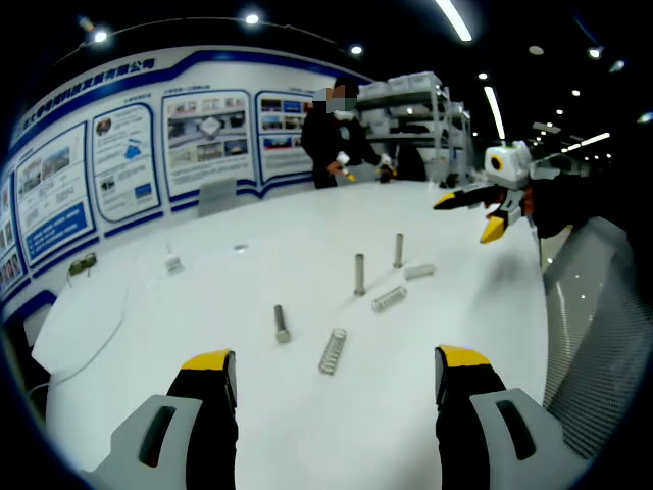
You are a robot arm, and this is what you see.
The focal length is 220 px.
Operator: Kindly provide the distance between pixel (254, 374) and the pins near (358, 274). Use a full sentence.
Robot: Measured in 3D, the distance from pixel (254, 374) to the pins near (358, 274) is 17.4 cm.
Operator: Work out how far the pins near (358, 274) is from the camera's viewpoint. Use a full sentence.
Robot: In camera coordinates, the pins near (358, 274) has a depth of 27.8 cm.
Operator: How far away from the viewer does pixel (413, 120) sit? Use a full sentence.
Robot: Relative to the camera, pixel (413, 120) sits at a depth of 360.9 cm.
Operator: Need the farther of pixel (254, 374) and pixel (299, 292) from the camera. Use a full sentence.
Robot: For pixel (254, 374) versus pixel (299, 292), the deeper object is pixel (299, 292).
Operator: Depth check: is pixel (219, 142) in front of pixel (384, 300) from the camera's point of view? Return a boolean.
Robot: False
